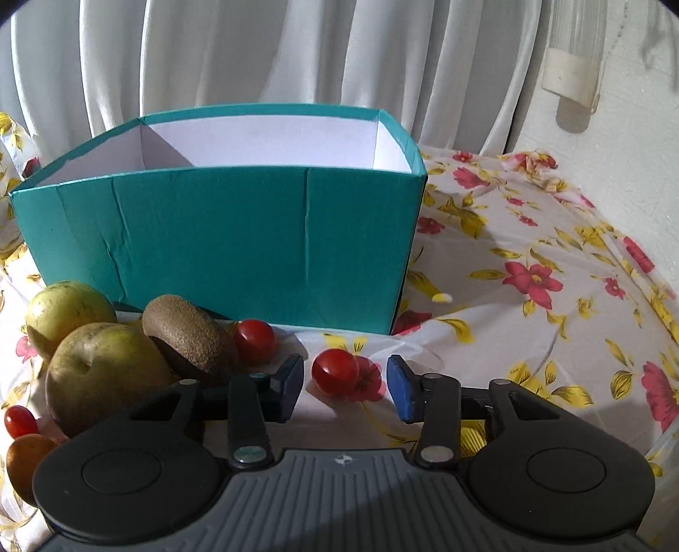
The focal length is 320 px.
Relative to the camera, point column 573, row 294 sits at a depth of 10.3 in.
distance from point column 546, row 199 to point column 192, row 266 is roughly 21.4 in
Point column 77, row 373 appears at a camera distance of 4.0 in.
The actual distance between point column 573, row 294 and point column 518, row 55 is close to 19.9 in.
